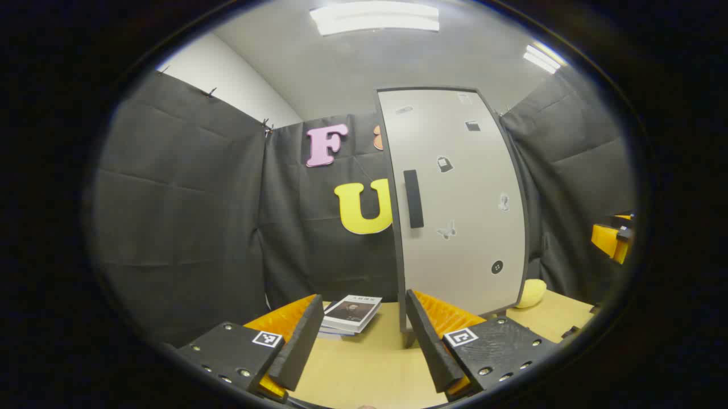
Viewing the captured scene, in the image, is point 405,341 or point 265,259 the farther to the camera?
point 265,259

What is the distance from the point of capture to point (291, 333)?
7.5 centimetres

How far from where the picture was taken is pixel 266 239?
1.000m

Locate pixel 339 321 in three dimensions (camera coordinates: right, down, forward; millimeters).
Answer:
(-83, 460, 526)

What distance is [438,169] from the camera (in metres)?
0.417

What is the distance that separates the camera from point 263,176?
1093mm

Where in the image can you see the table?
[364,369]

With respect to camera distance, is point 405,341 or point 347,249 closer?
point 405,341

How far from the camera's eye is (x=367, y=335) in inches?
21.08

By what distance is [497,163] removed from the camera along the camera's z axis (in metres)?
0.372

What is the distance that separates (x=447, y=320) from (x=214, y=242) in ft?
3.295

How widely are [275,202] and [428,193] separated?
36.85 inches

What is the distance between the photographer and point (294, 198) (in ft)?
3.506

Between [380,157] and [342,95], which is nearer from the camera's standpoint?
[380,157]

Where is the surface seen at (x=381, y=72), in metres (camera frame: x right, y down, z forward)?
(0.256, -2.035, 1.778)

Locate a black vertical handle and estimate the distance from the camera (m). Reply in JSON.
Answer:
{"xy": [413, 199], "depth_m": 0.400}

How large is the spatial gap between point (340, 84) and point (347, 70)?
12.26 inches

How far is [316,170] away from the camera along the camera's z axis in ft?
3.668

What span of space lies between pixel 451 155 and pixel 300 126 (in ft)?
3.947
